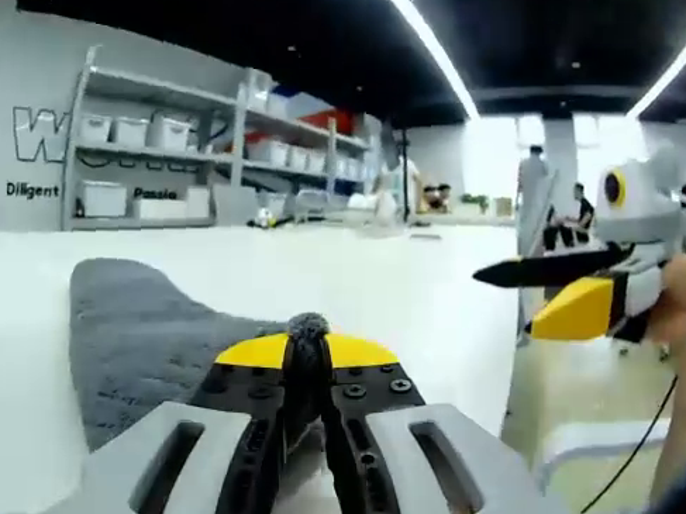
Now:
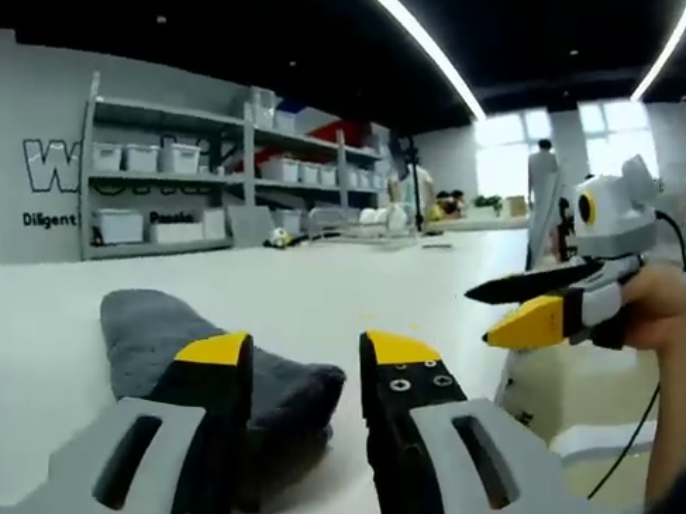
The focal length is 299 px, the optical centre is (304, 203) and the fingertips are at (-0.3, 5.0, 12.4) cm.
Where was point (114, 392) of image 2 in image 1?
[74, 364]
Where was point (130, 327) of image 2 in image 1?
[97, 295]
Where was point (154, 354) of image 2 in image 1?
[124, 326]
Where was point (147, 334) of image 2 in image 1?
[118, 305]
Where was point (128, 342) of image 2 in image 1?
[94, 312]
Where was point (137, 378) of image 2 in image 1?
[101, 350]
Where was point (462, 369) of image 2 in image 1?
[445, 367]
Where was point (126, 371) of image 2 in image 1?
[88, 342]
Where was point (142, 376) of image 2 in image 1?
[107, 349]
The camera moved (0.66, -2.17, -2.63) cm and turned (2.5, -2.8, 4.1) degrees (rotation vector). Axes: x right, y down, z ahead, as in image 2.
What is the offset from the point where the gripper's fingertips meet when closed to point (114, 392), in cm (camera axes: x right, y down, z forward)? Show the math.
In image 1: (74, 364)
Lens distortion: too large to triangulate
Depth by eye: about 15.8 cm
Right of the camera: about -14.4 cm
Down from the camera: about 14.3 cm
Offset = (right, down, depth) - fingertips = (-14.4, 14.3, 15.8) - (-0.3, 5.0, 12.4) = (-14.1, 9.3, 3.4) cm
If I closed now, would that point be between the fingertips? no
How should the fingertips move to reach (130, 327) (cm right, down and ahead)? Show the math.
In image 1: (97, 295)
Lens distortion: too large to triangulate
Depth by eye: about 24.6 cm
Right of the camera: about -17.7 cm
Down from the camera: about 12.6 cm
Offset = (right, down, depth) - fingertips = (-17.7, 12.6, 24.6) - (-0.3, 5.0, 12.4) = (-17.4, 7.6, 12.2) cm
If I closed now, would that point be between the fingertips? no
